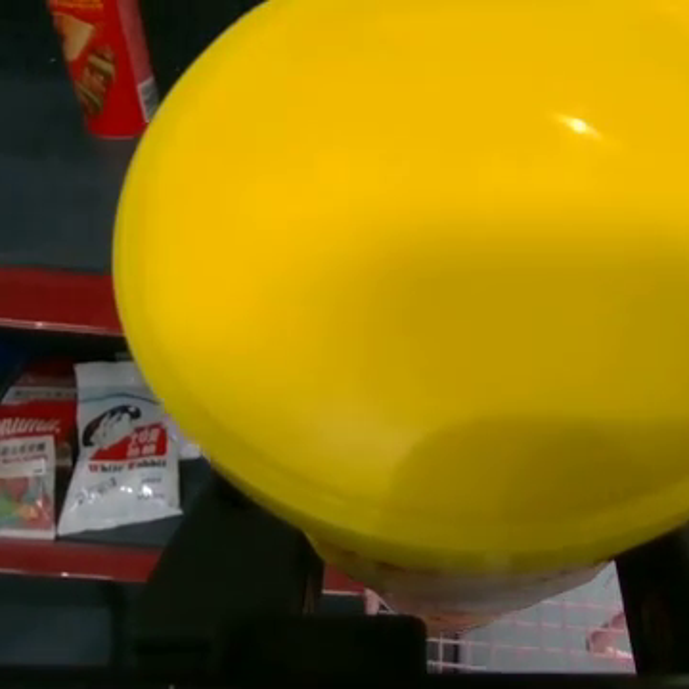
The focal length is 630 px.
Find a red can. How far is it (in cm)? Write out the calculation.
Location: (113, 60)
Edges: (69, 73), (148, 56)
Size in the image = √((148 − 69)² + (73 − 56)²) = 81 px
Physical size ≈ 6.3 cm
Depth = focal length × physical size / size in the image = 630 × 6.3 / 81 = 49.0 cm
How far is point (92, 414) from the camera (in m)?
0.769
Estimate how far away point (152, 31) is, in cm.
58.1
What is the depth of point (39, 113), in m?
0.559
